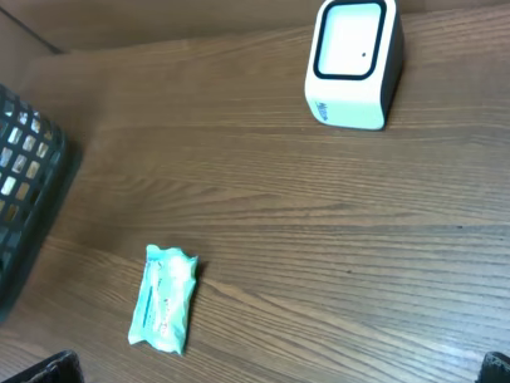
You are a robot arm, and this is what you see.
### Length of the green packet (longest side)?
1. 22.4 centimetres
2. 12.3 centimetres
2

